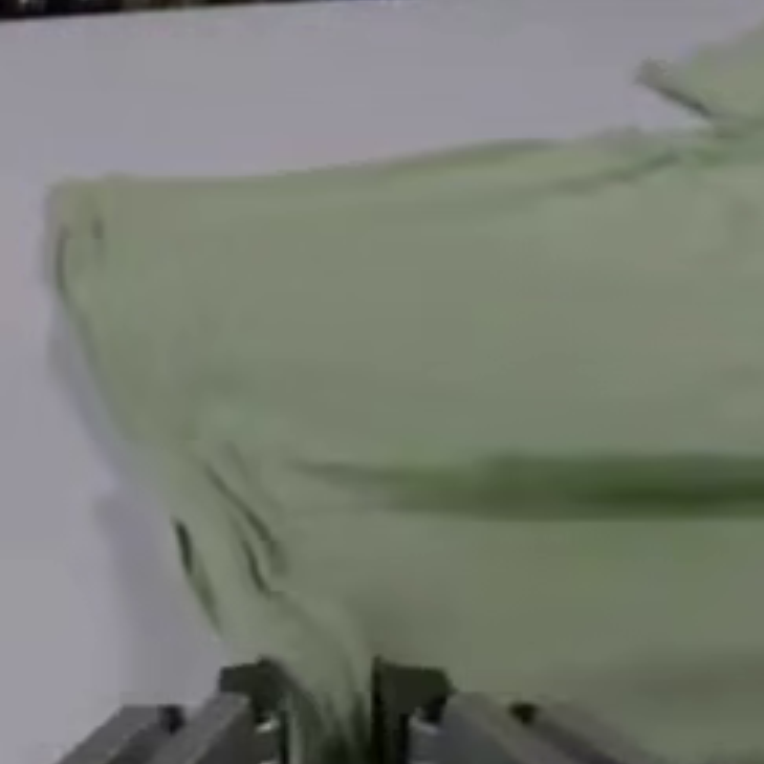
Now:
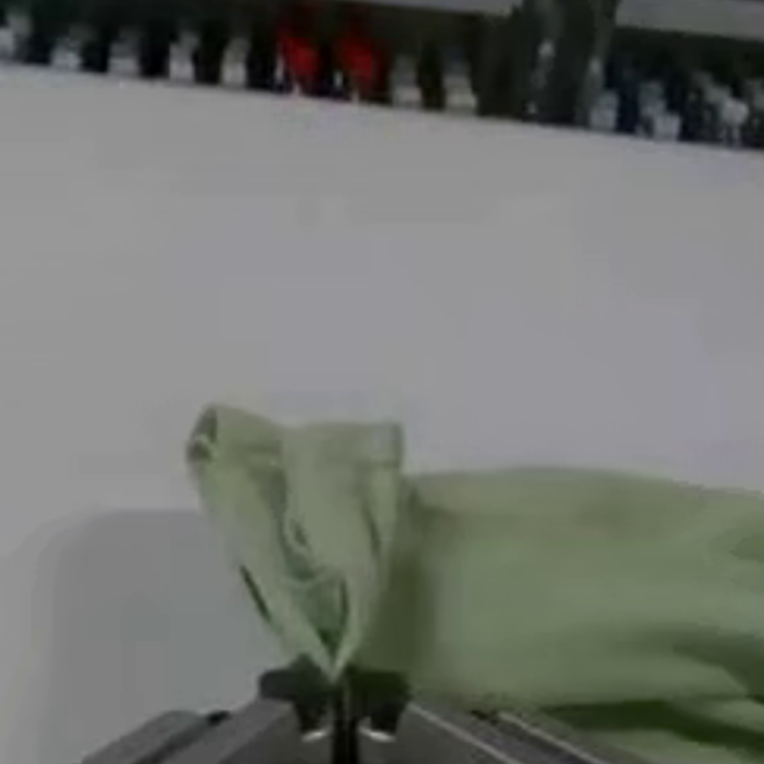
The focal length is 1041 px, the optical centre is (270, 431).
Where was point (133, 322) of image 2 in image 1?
out of view
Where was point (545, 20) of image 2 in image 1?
out of view
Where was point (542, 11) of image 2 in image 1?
out of view
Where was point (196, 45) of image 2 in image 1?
out of view
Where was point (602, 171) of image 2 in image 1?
[351, 38]
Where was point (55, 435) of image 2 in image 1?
out of view
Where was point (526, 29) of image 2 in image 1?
out of view
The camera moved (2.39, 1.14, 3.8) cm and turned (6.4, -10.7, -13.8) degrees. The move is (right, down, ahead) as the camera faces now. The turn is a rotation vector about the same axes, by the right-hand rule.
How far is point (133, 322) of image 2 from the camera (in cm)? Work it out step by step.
Same point in image 1: out of view, so can't triangulate
Depth by eye ≈ 40.1 cm
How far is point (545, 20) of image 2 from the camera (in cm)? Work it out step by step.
Same point in image 1: out of view, so can't triangulate
Depth by eye ≈ 115.7 cm
